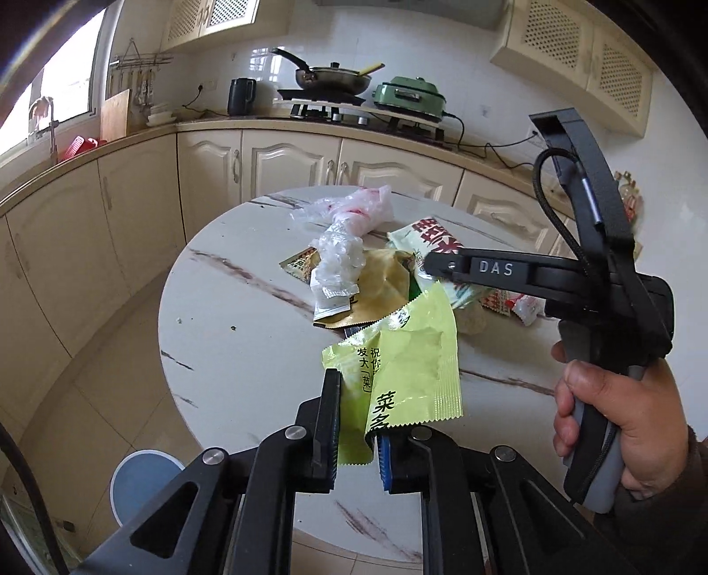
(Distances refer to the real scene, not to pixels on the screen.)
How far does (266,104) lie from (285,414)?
1.75 metres

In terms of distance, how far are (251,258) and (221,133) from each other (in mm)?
957

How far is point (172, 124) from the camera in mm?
894

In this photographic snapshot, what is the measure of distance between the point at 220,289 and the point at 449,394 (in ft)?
0.94

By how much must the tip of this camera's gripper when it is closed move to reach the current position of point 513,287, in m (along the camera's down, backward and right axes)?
(-0.050, -0.038, 0.102)

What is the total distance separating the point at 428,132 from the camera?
3.371 ft

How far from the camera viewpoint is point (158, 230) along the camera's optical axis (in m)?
1.12

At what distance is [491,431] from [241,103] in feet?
5.79

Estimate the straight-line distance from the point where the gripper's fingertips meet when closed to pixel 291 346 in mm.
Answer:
142

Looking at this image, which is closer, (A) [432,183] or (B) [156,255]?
(A) [432,183]

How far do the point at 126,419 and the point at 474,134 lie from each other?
2.02 metres

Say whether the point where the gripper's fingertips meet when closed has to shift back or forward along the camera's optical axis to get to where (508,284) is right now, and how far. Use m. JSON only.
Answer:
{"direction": "forward", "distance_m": 0.040}

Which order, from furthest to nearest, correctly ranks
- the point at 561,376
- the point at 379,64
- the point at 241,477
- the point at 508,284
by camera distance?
the point at 379,64
the point at 561,376
the point at 508,284
the point at 241,477

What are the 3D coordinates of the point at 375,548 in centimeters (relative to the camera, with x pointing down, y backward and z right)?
(15.6, -14.0, 1.2)

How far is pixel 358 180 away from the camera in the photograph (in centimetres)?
93.5

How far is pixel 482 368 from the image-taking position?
0.28 meters

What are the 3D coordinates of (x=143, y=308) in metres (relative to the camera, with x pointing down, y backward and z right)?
(-0.014, -1.172, -1.103)

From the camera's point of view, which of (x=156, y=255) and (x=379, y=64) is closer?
(x=379, y=64)

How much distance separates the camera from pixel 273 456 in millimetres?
69

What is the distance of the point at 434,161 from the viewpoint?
825mm

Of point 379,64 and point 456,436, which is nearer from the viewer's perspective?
point 456,436

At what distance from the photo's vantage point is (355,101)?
931 mm

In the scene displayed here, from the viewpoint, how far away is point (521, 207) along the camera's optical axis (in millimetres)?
834

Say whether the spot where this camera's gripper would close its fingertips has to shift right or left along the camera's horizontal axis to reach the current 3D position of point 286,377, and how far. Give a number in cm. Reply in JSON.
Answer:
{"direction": "left", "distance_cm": 6.0}

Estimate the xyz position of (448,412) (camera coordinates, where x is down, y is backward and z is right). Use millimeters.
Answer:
(29, -77, 26)

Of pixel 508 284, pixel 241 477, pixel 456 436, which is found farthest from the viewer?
pixel 456 436

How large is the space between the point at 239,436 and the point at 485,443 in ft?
0.66
